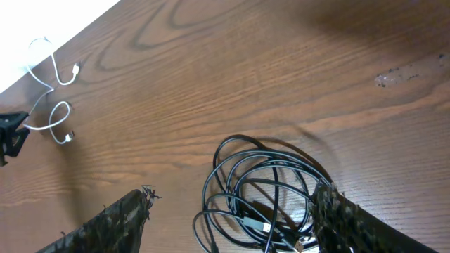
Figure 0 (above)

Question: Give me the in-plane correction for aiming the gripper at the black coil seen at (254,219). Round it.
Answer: Right 2 inches, then down 6 inches.

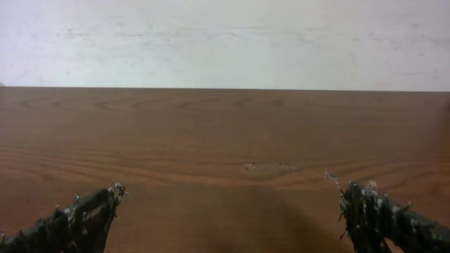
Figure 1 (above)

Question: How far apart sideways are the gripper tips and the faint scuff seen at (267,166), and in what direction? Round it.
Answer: Right 3 inches.

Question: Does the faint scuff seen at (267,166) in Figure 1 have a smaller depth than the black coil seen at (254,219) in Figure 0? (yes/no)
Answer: No.

